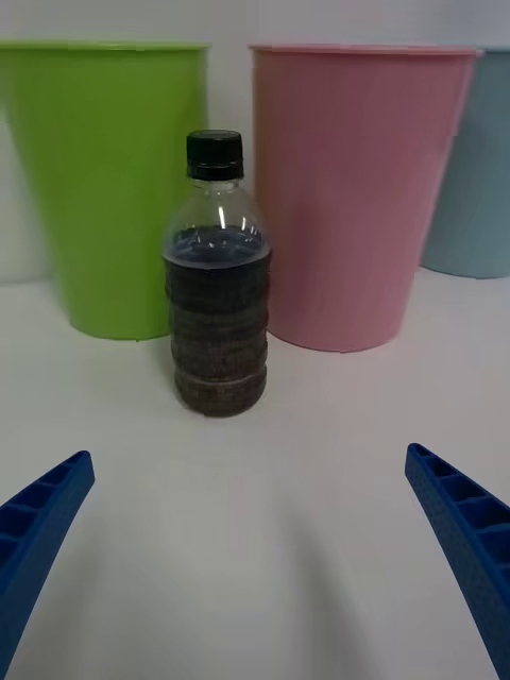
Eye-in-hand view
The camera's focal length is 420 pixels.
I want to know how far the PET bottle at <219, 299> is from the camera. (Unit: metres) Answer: 0.245 metres.
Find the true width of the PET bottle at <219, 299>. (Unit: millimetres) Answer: 62 millimetres.
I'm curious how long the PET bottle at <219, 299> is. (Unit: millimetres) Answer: 184 millimetres.
